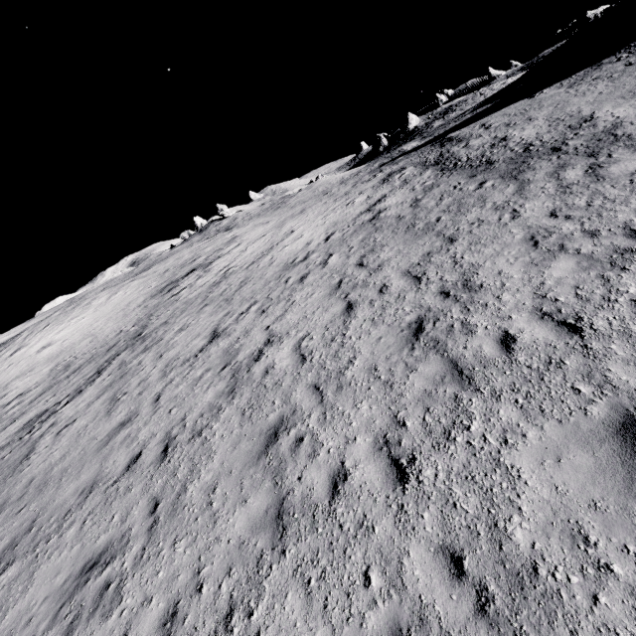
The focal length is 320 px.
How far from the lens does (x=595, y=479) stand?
13.0ft

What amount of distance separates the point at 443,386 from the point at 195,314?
12410mm

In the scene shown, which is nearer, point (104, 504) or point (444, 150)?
point (104, 504)

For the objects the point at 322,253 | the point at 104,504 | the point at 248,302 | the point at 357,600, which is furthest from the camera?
the point at 322,253

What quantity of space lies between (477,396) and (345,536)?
3.13 metres

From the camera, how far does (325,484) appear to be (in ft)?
17.8

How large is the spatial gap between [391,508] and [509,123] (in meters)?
22.9

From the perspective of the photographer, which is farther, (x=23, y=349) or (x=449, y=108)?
(x=449, y=108)

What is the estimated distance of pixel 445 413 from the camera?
18.1 ft

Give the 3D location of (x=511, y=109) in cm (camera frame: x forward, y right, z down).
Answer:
(2186, 1329, -1431)

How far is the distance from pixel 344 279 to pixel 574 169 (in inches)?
335

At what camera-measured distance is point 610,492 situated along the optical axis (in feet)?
12.5

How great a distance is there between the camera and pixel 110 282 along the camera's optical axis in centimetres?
3981

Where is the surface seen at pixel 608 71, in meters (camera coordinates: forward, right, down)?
(18.36, 16.78, -14.26)

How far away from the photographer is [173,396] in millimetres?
9898

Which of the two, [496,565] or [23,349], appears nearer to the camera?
[496,565]

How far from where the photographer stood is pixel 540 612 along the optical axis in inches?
129

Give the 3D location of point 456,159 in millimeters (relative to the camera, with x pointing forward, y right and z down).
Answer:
(17766, 7745, -8855)

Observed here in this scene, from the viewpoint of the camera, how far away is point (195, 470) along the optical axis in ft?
22.9

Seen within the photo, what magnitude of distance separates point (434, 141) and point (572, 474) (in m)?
28.8

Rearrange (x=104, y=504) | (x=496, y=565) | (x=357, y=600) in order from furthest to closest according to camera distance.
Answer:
(x=104, y=504), (x=357, y=600), (x=496, y=565)

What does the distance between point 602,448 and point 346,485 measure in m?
3.60

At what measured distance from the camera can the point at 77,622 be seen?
530 cm
